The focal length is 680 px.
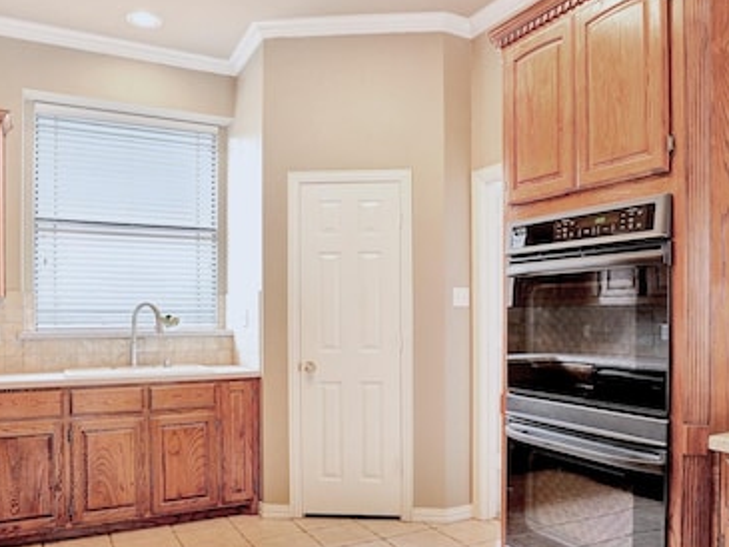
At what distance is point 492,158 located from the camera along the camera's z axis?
3.81 metres

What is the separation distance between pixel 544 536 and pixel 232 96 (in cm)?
353

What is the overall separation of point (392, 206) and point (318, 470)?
1.60m

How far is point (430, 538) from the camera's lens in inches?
140

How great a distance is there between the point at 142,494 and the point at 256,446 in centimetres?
67

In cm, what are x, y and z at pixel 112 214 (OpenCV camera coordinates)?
(-160, -37, 451)

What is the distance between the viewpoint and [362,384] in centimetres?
394

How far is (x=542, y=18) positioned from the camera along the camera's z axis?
8.29 feet

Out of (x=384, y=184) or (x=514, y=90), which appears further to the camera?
(x=384, y=184)

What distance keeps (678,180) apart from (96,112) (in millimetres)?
3687

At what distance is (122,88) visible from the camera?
4.46 m

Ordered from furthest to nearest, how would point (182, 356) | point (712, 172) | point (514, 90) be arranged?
point (182, 356), point (514, 90), point (712, 172)

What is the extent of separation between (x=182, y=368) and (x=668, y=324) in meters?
3.06

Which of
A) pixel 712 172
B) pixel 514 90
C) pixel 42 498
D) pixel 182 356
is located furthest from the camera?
pixel 182 356

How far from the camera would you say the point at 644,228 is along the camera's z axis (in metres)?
2.01

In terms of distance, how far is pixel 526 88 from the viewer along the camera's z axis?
2600mm

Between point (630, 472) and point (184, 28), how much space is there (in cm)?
352

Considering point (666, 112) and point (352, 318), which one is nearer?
point (666, 112)

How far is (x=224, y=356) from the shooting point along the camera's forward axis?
4.64m

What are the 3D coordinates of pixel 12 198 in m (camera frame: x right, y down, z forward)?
(-2.05, -0.43, 4.16)

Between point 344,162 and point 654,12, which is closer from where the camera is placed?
point 654,12

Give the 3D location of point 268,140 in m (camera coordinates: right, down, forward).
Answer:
(-0.55, -0.77, 4.07)

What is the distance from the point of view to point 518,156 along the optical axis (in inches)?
104
